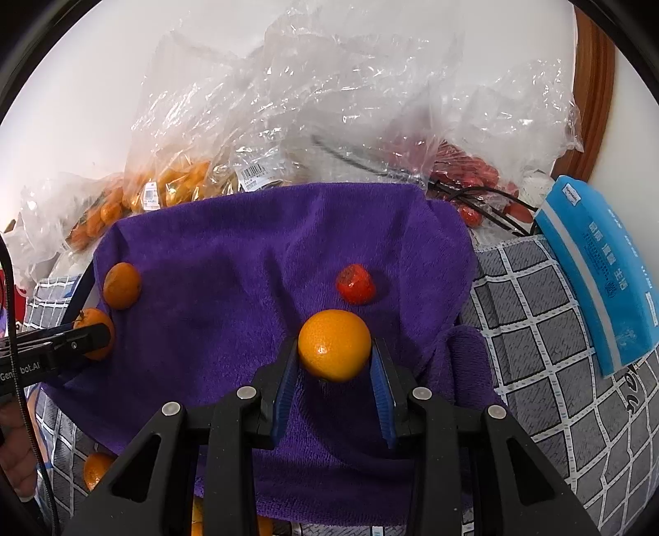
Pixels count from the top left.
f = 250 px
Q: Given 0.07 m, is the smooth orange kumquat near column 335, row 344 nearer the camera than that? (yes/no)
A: No
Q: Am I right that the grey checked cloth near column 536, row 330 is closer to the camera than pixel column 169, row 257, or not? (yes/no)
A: Yes
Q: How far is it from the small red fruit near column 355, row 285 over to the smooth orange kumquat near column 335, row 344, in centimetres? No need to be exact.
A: My estimate is 5 cm.
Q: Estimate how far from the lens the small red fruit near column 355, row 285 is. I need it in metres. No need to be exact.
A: It's about 0.14 m away.
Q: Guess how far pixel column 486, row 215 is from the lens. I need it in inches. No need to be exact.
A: That's 7 in.
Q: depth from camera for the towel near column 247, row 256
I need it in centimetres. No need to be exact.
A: About 19 cm from the camera.
